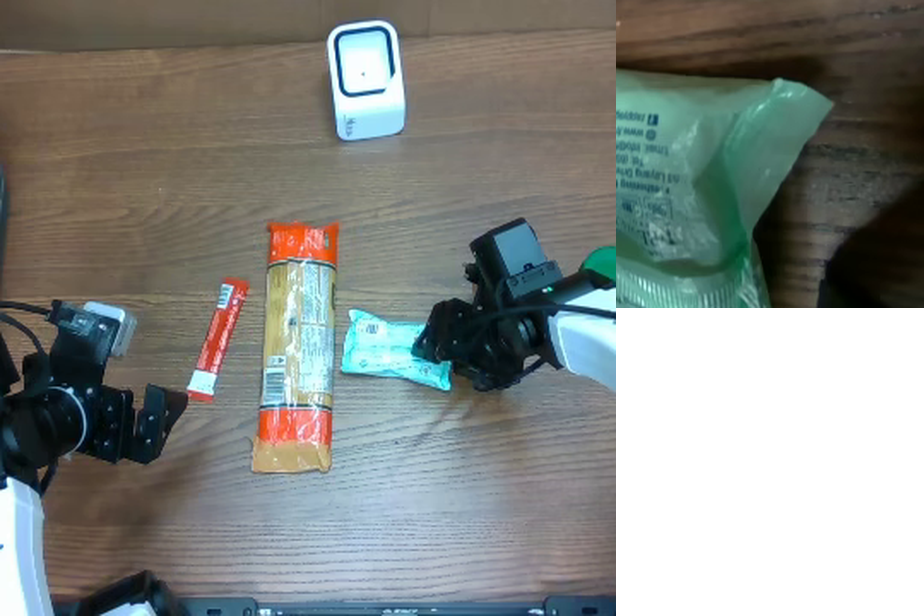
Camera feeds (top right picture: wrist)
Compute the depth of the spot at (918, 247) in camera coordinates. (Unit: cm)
9.0 centimetres
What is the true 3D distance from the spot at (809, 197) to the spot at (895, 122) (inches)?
0.8 inches
